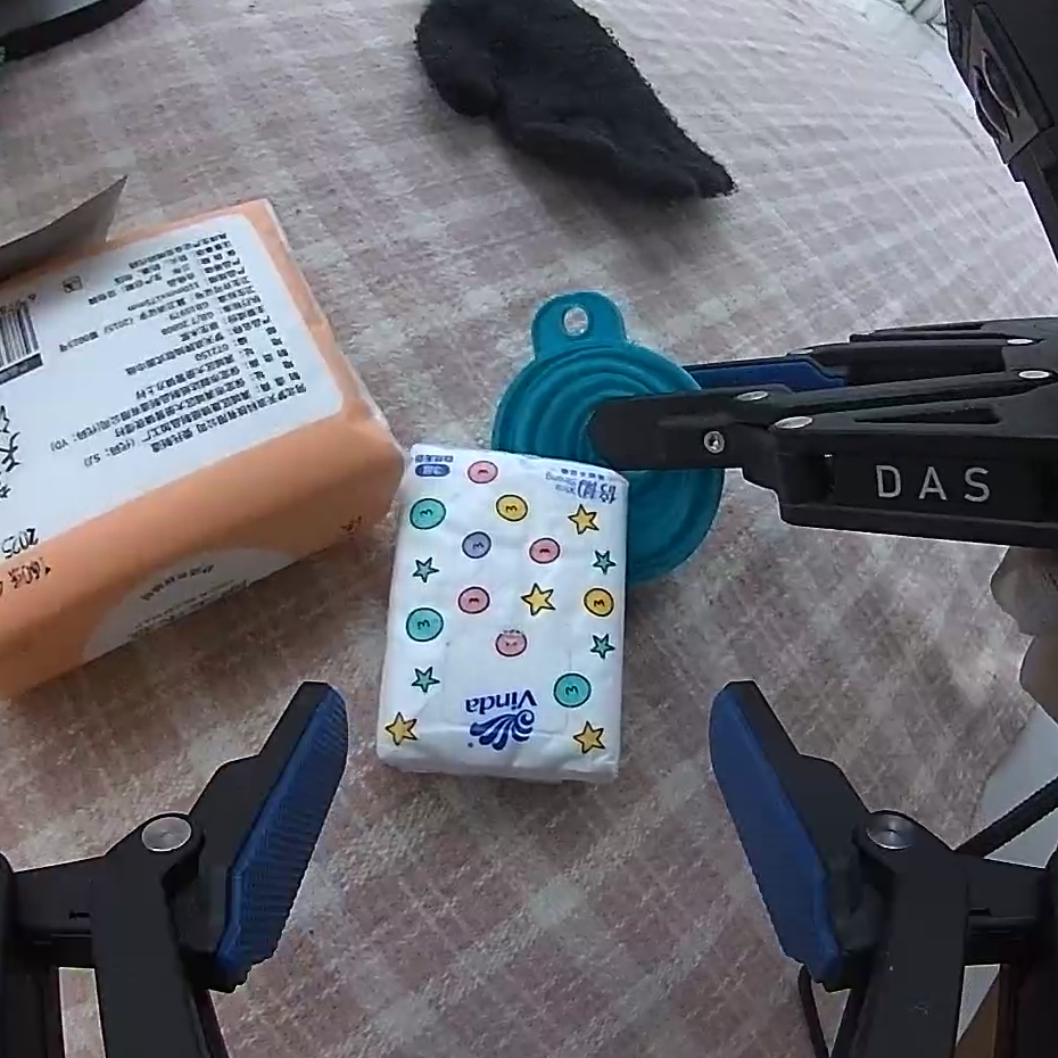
1. Verify: width of the small star-printed tissue pack @ (504, 627) > 2 centimeters?
Yep.
2. For the log: distance between the small star-printed tissue pack @ (504, 627) and the funnel @ (578, 394) (cm)? Digits only.
6.5
3. Roughly how far is the black glove @ (567, 87) from the orange tissue pack @ (112, 439) in the actual scene (cm)? Digits only.
26.1
4. The small star-printed tissue pack @ (504, 627) is how far from the camera (cm)? Digits only.
15.0
